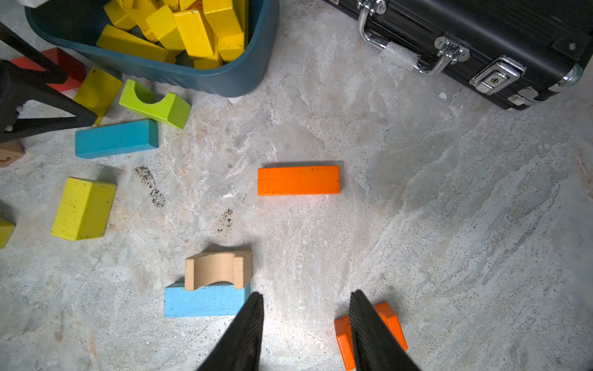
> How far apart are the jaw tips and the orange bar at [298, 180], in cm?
14.3
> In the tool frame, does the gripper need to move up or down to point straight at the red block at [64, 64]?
up
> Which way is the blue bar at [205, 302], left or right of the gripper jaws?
left
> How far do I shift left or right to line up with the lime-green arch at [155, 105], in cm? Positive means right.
-16.1
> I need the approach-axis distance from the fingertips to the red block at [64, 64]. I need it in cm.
21.4
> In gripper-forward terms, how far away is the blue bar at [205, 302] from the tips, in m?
0.080
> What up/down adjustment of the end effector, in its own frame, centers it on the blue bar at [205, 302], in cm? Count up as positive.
-11.3
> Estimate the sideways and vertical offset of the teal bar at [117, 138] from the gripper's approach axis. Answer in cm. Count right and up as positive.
[-21.2, 2.5]
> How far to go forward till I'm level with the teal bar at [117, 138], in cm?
17.2
